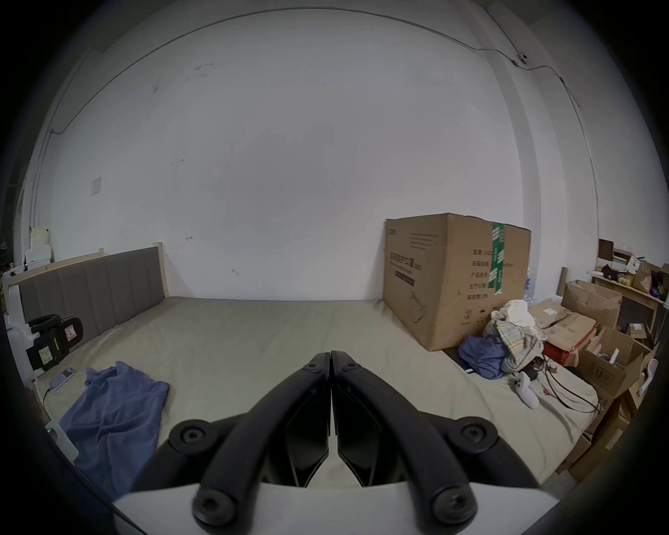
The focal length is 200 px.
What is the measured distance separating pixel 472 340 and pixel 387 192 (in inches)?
36.33

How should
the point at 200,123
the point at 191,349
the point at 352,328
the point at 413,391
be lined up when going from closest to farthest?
the point at 413,391, the point at 191,349, the point at 352,328, the point at 200,123

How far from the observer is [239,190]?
1.04 m

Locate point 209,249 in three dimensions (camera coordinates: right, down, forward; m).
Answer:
(-0.793, -0.120, 1.090)

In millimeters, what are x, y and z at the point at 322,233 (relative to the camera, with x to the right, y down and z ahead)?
(-73, -200, 1142)

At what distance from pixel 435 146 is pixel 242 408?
1.65m

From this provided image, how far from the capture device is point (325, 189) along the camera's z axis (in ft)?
3.58

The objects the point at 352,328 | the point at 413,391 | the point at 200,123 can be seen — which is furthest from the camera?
the point at 200,123

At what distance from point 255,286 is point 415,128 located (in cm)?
147.6

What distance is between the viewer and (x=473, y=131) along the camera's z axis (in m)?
1.06

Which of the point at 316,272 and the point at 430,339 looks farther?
the point at 316,272

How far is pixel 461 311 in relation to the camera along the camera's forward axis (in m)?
0.62

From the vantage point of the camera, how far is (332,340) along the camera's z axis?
28.92 inches

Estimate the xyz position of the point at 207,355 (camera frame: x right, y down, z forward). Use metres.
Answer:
(-0.443, 0.305, 0.558)

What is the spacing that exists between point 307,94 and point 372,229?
100.0 cm

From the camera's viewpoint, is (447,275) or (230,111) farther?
(230,111)

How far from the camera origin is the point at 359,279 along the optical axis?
47.90 inches

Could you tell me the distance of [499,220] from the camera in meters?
1.23

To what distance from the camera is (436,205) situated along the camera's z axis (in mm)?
1163

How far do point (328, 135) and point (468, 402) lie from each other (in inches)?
54.80

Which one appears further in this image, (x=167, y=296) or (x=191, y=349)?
(x=167, y=296)

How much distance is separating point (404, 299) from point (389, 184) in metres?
0.70

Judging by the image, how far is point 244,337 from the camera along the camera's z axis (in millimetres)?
712
